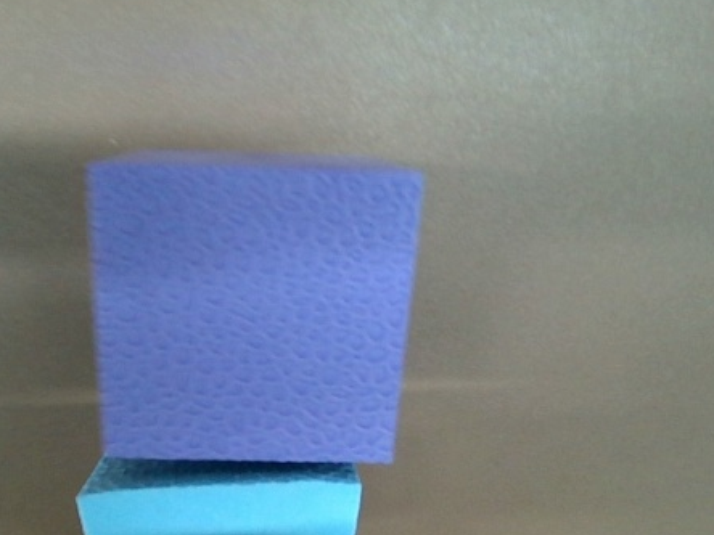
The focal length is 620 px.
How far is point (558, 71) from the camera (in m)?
0.16
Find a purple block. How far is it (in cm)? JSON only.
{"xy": [254, 275], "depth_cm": 11.3}
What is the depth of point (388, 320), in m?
0.12
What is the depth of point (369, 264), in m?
0.11
